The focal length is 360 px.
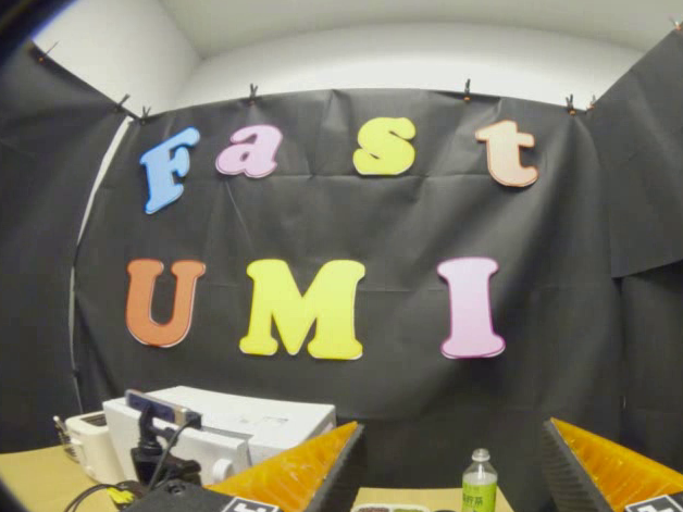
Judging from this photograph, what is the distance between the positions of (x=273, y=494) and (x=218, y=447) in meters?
0.482

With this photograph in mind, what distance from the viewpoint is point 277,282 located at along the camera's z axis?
973 mm

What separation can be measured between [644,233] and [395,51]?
5.429 feet

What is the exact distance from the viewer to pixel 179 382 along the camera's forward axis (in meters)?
0.908

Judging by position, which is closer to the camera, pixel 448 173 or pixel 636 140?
pixel 636 140

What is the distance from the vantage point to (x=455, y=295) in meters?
0.873

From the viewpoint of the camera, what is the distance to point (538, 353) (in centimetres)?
77.5

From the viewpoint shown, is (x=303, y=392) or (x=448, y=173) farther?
(x=448, y=173)

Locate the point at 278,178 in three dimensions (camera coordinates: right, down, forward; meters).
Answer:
(-0.211, -0.279, 1.088)

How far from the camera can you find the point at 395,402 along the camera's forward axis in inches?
31.80

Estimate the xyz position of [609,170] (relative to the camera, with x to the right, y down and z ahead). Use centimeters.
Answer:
(77.7, -32.9, 79.2)

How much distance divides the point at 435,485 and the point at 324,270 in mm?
741

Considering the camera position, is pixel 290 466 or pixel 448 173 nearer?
pixel 290 466

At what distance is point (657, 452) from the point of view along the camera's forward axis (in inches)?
15.86

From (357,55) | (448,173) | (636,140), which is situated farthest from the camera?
(357,55)

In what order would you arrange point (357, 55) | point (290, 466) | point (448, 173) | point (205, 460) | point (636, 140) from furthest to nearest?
point (357, 55), point (448, 173), point (636, 140), point (205, 460), point (290, 466)

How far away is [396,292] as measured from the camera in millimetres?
916

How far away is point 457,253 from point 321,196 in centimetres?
45.2

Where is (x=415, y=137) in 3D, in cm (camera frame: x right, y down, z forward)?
(22.2, -44.8, 107.2)

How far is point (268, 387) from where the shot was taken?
2.906 feet

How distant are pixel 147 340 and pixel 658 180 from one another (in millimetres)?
1524

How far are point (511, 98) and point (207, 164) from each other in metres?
1.109

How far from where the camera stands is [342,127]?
1127mm
